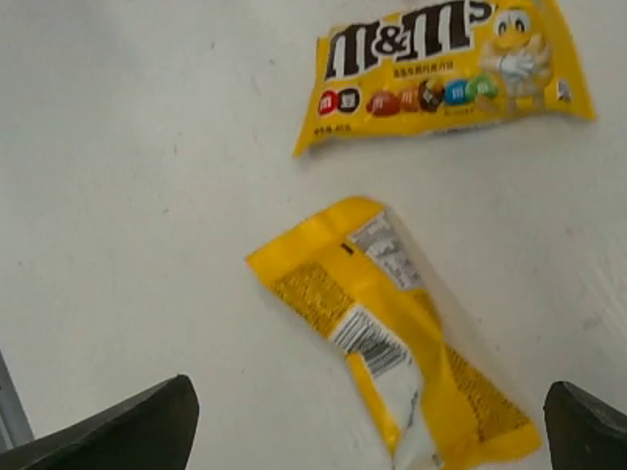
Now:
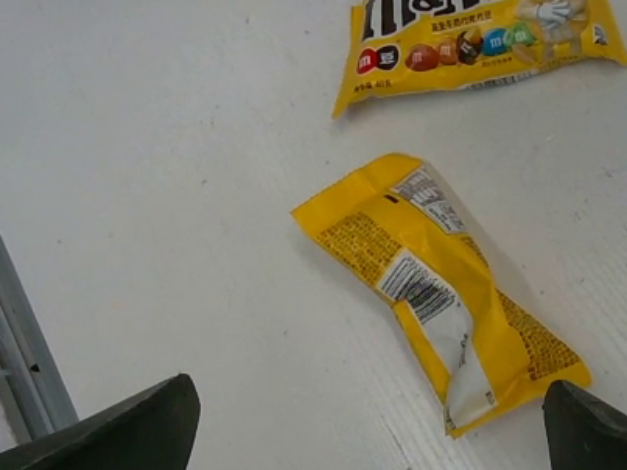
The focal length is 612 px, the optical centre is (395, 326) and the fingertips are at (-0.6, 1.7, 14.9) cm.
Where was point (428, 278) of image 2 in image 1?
[380, 333]
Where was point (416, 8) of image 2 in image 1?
[378, 51]
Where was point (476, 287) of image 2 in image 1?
[427, 347]
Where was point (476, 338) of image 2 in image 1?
[425, 399]
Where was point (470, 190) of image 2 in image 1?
[430, 237]
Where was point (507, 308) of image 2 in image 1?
[458, 370]
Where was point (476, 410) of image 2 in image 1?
out of view
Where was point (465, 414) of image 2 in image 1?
out of view
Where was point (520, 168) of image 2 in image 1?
[480, 219]
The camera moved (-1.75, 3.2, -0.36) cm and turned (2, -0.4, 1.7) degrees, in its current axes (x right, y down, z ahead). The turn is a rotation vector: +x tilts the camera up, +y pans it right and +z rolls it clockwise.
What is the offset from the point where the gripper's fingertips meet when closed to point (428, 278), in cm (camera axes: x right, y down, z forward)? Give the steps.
Match in image 1: (380, 333)
Lens distortion: small
Without the rotation = (380, 333) rotated by (-2, 0.4, -1.7) degrees = (385, 355)
Shift in y = 355 - 278 = 77 px
Pixels from centre = 355 - 326 = 29 px
Depth = (focal length * move down - pixels from centre * move ahead) / shift = (612 * 3.2 - 29 * (-0.36)) / 77 = (1958.4 - (-10.44)) / 77 = 1968.84 / 77 = 25.6 cm
Right of the camera = (x - centre x) * depth / focal length = (428 - 395) * 25.6 / 612 = 1.4 cm
Down from the camera = (y - centre y) * depth / focal length = (278 - 326) * 25.6 / 612 = -2.0 cm
Offset = (right, down, depth) - fingertips = (1.4, -2.0, 25.6) - (-0.6, 1.7, 14.9) = (2.0, -3.7, 10.7) cm
Would the fingertips close on that exact spot? no
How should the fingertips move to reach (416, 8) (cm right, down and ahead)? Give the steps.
Match in image 1: (378, 51)
Lens distortion: small
Without the rotation = (378, 51) rotated by (-2, 0.4, -1.7) degrees = (375, 77)
Shift in y = 77 - 8 = 69 px
Pixels from centre = 77 - 326 = -249 px
Depth = (focal length * move down - pixels from centre * move ahead) / shift = (612 * 3.2 - (-249) * (-0.36)) / 69 = (1958.4 - 89.64) / 69 = 1868.76 / 69 = 27.1 cm
Right of the camera = (x - centre x) * depth / focal length = (416 - 395) * 27.1 / 612 = 0.9 cm
Down from the camera = (y - centre y) * depth / focal length = (8 - 326) * 27.1 / 612 = -14.1 cm
Offset = (right, down, depth) - fingertips = (0.9, -14.1, 27.1) - (-0.6, 1.7, 14.9) = (1.5, -15.8, 12.2) cm
Would the fingertips close on that exact spot? no
